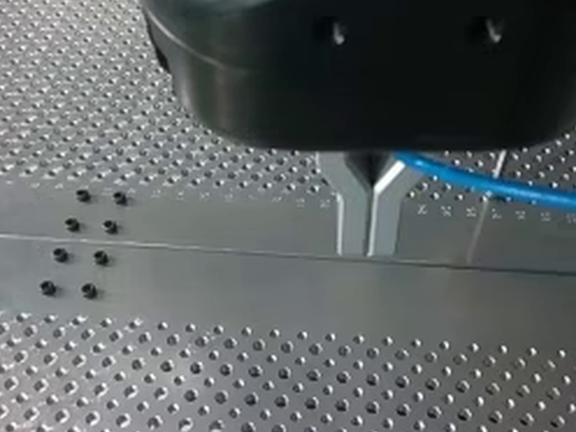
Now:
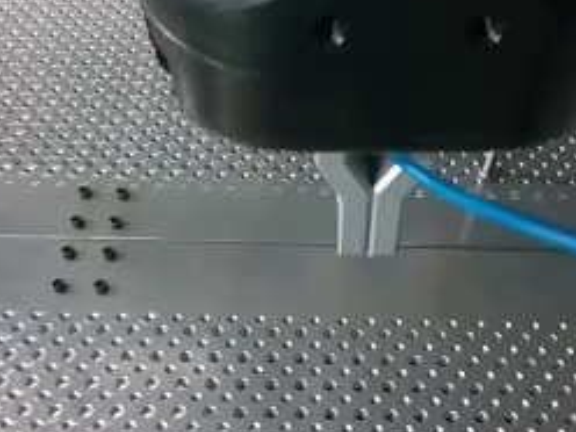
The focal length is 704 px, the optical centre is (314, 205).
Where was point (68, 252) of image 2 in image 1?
[60, 254]
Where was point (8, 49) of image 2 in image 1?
[21, 52]
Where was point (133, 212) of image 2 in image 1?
[129, 217]
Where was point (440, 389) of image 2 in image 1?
[426, 412]
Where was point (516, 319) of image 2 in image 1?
[513, 343]
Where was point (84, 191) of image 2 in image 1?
[82, 194]
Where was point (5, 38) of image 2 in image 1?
[20, 40]
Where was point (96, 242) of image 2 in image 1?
[89, 246]
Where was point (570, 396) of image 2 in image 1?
[563, 427]
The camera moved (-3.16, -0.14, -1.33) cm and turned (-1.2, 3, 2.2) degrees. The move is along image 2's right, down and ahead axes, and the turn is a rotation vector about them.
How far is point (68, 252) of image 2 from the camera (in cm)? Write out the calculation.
In image 1: (60, 254)
Lens distortion: small
Corrected for the turn = (60, 254) rotated by (1.2, -3, -2.2) degrees = (20, 251)
Shift in x = 20 - 68 = -48 px
Pixels from centre = 20 - 314 = -294 px
Depth = (focal length * move right - pixels from centre * move ahead) / shift = (704 * (-3.16) - (-294) * (-1.33)) / (-48) = (-2224.64 - 391.02) / (-48) = -2615.66 / (-48) = 54.5 cm
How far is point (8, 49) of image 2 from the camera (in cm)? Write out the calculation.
In image 1: (21, 52)
Lens distortion: small
Corrected for the turn = (21, 52) rotated by (1.2, -3, -2.2) degrees = (-31, 45)
Shift in x = -31 - 8 = -39 px
Pixels from centre = -31 - 314 = -345 px
Depth = (focal length * move right - pixels from centre * move ahead) / shift = (704 * (-3.16) - (-345) * (-1.33)) / (-39) = (-2224.64 - 458.85) / (-39) = -2683.49 / (-39) = 68.8 cm
